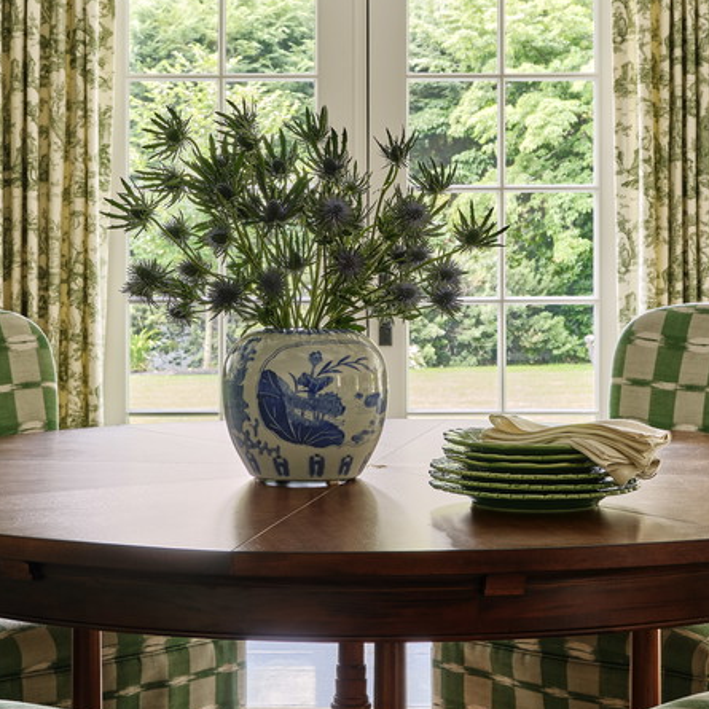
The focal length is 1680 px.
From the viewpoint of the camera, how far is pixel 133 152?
5701 millimetres

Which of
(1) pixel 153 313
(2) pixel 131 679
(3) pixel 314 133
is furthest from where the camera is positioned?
(1) pixel 153 313

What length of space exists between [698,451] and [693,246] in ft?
9.38

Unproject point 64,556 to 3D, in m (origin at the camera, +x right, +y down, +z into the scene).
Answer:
(-0.31, 0.22, 1.80)

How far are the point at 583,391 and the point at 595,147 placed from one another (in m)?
0.83

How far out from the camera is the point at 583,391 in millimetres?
5688

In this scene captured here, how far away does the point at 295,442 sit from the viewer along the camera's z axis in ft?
7.42

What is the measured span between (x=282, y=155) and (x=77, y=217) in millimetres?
3338

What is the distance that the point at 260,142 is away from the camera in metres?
2.23

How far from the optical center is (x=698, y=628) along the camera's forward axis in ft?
9.09

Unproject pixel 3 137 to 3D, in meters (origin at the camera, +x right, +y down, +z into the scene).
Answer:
(-1.14, -0.70, 5.45)

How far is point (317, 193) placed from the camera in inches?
87.1

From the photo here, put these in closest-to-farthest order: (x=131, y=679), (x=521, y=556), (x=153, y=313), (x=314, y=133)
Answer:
1. (x=521, y=556)
2. (x=314, y=133)
3. (x=131, y=679)
4. (x=153, y=313)

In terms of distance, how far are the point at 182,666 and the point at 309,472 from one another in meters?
0.81

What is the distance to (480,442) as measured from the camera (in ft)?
6.85

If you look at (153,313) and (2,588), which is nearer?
(2,588)

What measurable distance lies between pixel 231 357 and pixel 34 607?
551 mm

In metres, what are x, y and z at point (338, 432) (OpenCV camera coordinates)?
(-0.02, 0.11, 2.26)

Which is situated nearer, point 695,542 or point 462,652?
point 695,542

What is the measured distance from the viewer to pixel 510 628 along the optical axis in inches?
70.2

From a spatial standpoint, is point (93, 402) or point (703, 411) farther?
point (93, 402)

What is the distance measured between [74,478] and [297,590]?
68 centimetres

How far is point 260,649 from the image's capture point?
16.8 feet
